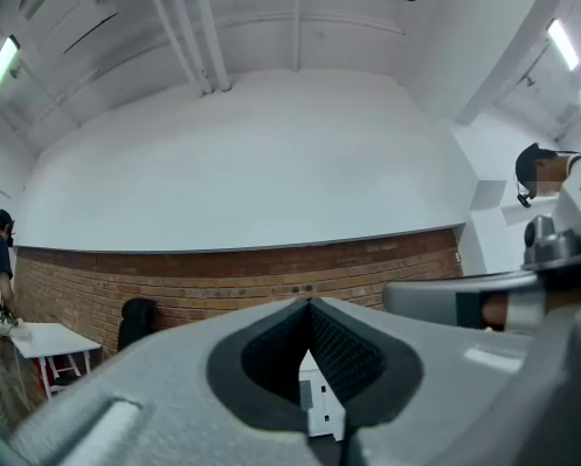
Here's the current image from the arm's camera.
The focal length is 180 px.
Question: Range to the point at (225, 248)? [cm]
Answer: 88.2 cm

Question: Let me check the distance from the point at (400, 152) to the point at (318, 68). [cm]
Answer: 126.1 cm

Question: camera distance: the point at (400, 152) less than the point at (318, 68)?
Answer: Yes

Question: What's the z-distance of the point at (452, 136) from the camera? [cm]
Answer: 87.5 cm

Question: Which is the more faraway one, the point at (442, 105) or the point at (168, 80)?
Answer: The point at (168, 80)

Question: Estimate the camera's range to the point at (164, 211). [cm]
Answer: 94.2 cm

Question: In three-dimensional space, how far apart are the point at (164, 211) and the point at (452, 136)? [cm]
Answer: 203.4 cm

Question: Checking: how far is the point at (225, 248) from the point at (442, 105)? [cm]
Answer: 189.1 cm

